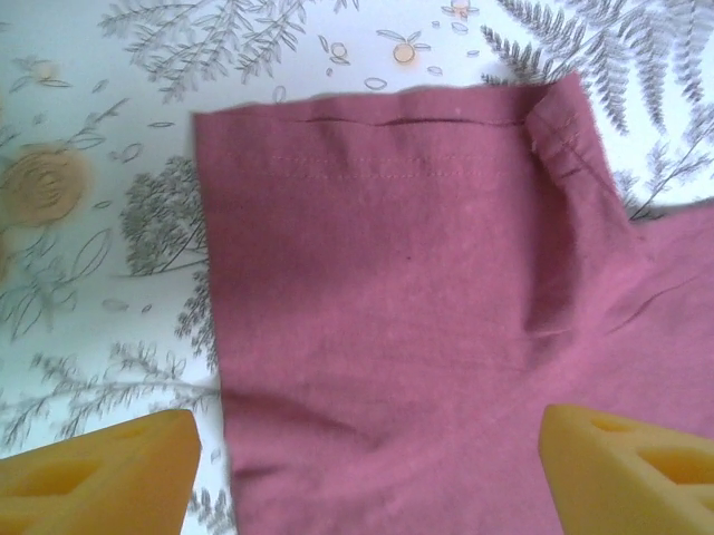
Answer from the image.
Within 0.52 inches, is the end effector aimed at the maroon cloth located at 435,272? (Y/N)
N
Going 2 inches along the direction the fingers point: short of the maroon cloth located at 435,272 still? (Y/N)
Y
